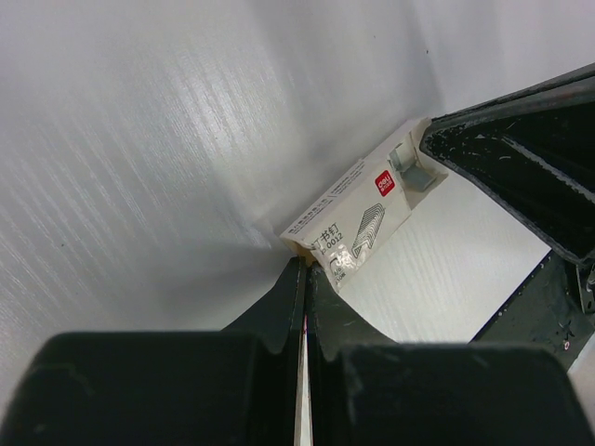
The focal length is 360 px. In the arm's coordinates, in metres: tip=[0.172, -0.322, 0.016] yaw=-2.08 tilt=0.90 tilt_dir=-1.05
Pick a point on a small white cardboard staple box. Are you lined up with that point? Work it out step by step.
Small white cardboard staple box: at (348, 218)
Going straight down, the gripper lands at: (300, 268)
Gap right in the image ≈ 0.010 m
Gap up in the image ≈ 0.021 m
Image right, in the arm's axes = (cos(yaw), sin(yaw)) = (cos(-2.08), sin(-2.08)) = (-0.487, -0.873)
Image up, in the arm's axes = (-sin(yaw), cos(yaw)) = (0.873, -0.487)
Move = gap right · image right + gap up · image up = 0.010 · (-0.487, -0.873) + 0.021 · (0.873, -0.487) = (0.013, -0.019) m
Goal = tip + move = (0.172, -0.322) + (0.013, -0.019) = (0.185, -0.341) m
Distance to move = √(0.013² + (-0.019)²) = 0.023 m
Lined up (within 0.02 m)? 0.023 ≥ 0.02, so no
